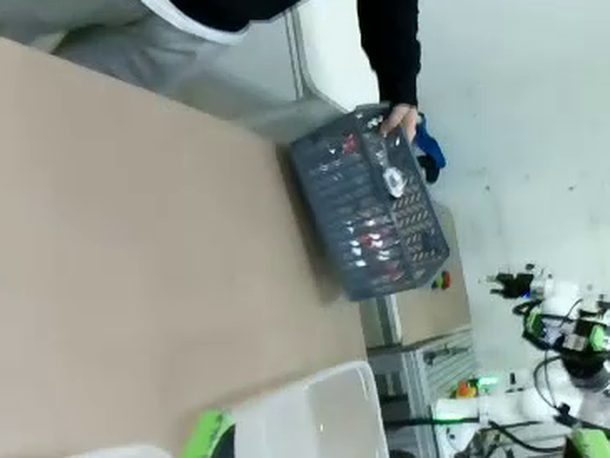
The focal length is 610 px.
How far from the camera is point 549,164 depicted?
2.88 metres

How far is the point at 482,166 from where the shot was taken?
3.03 m

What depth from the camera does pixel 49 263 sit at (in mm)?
535

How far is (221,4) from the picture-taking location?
845 mm

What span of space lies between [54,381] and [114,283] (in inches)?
5.25

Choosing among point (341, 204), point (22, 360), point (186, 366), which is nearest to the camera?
point (22, 360)

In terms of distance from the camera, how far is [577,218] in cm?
278.9

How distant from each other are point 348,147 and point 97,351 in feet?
1.81

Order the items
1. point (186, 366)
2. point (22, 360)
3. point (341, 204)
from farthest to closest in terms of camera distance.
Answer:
point (341, 204), point (186, 366), point (22, 360)

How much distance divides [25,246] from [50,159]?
10.1cm

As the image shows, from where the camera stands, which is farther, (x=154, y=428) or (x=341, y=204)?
(x=341, y=204)

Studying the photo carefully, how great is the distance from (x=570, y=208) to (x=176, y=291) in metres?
2.58

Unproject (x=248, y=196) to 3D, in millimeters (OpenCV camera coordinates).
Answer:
(-88, -51, 931)

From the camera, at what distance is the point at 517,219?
2928 mm

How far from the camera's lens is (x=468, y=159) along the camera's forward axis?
3.07 m

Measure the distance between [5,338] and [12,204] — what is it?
0.408ft

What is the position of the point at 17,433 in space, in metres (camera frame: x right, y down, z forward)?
(-0.246, 0.166, 0.452)

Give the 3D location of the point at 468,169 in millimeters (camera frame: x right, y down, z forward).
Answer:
(845, -318, 3067)

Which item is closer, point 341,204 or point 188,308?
point 188,308

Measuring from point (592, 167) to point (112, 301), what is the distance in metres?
2.75

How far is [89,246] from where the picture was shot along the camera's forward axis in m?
0.59

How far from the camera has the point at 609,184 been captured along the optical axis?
2.73 metres

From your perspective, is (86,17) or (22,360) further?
(86,17)
